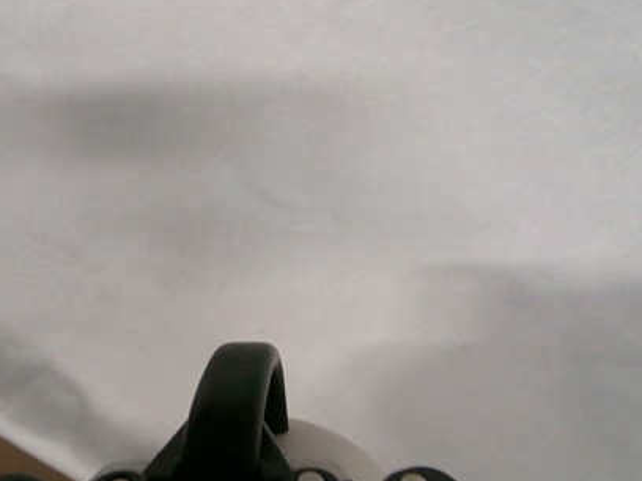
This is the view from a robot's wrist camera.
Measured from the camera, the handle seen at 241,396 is 12.5cm away.
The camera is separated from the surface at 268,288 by 26.0cm.
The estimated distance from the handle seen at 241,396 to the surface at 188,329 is 15.0cm.
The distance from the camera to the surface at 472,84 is 22.8cm.
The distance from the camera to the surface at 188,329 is 26.9cm.
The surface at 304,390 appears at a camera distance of 27.0cm.
